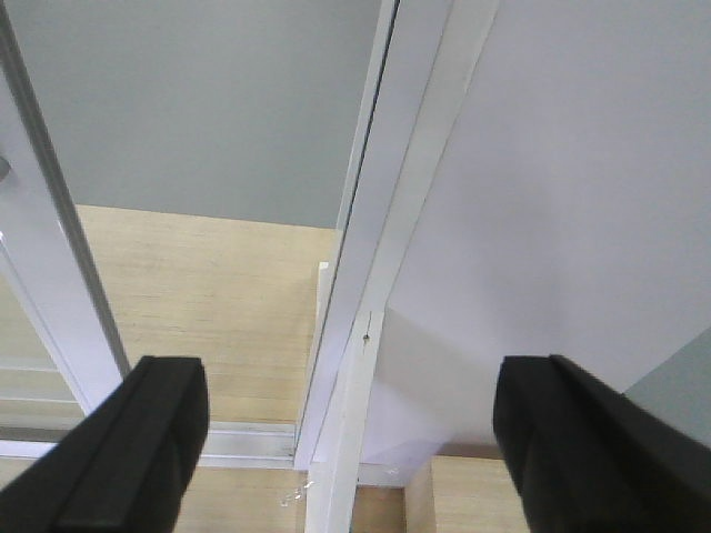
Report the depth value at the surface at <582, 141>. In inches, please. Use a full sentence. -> The surface at <582, 141> sits 17.1 inches from the camera.
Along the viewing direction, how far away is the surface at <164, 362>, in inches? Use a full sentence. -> The camera is separated from the surface at <164, 362> by 4.4 inches.
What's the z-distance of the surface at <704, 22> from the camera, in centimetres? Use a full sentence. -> The surface at <704, 22> has a depth from the camera of 35.7 centimetres.
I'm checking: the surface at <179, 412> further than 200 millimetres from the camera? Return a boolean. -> False
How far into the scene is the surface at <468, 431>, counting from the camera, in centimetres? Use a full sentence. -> The distance from the camera to the surface at <468, 431> is 90.0 centimetres.
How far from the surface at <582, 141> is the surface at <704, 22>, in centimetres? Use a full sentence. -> In the real scene, the surface at <704, 22> and the surface at <582, 141> are separated by 11.0 centimetres, point to point.
